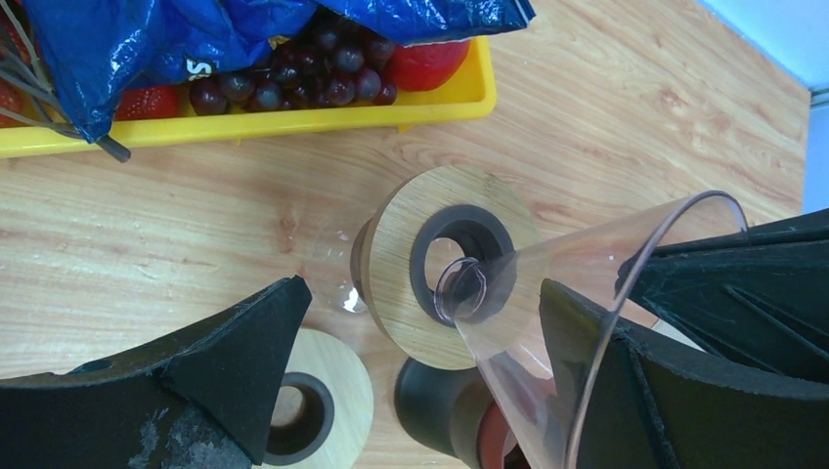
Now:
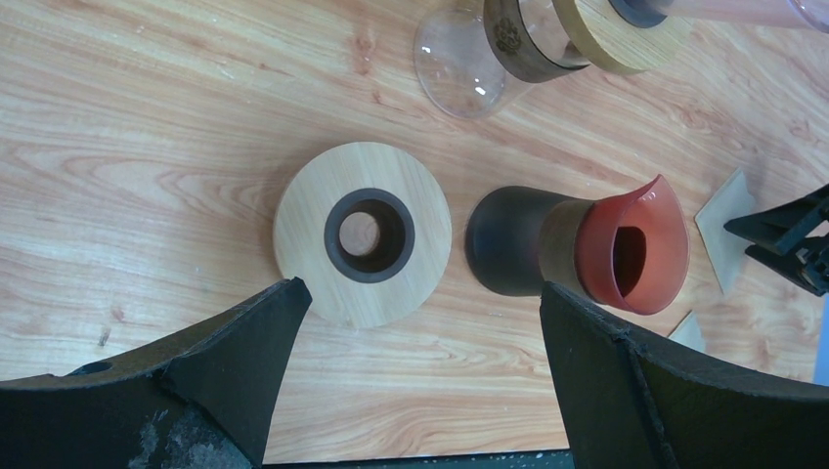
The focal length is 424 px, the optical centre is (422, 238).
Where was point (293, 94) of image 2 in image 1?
[215, 282]
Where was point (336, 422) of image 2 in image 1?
out of view
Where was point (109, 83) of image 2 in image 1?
[29, 301]
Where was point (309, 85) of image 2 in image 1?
[231, 271]
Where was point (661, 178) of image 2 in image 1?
hidden
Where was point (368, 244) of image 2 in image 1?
[291, 415]
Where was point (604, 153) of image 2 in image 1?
hidden
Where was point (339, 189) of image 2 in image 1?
hidden
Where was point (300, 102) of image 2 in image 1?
[222, 288]
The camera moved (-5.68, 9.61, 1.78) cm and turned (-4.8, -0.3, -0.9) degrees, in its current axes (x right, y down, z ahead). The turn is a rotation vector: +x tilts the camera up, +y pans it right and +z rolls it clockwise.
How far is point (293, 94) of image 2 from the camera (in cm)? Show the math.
In image 1: (215, 282)
Lens distortion: small
Without the rotation = (215, 282) rotated by (4.8, 0.3, 0.9) degrees = (218, 243)
Disparity in y = 243 - 94 = 149 px
Pixels from centre = 243 - 238 = 5 px
Depth = (focal length × move down - pixels from centre × move ahead) / disparity = (424 × 9.61 - 5 × 1.78) / 149 = (4074.64 - 8.9) / 149 = 4065.74 / 149 = 27.3 cm
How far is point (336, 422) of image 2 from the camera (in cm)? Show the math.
In image 1: out of view, so can't triangulate
Depth ≈ 29.4 cm
